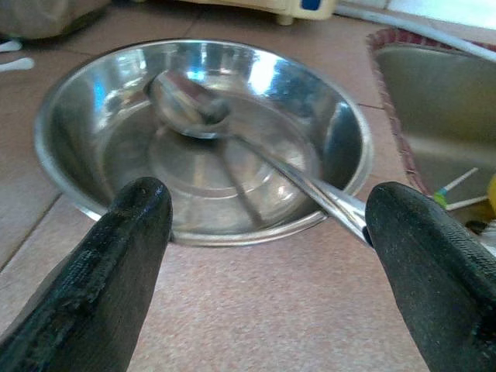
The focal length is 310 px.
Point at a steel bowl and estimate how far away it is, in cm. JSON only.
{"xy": [101, 136], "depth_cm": 18.1}
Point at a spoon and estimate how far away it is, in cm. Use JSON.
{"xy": [191, 108], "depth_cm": 18.9}
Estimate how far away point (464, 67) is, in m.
0.379
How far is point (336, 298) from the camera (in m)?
0.133
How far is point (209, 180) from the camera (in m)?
0.176
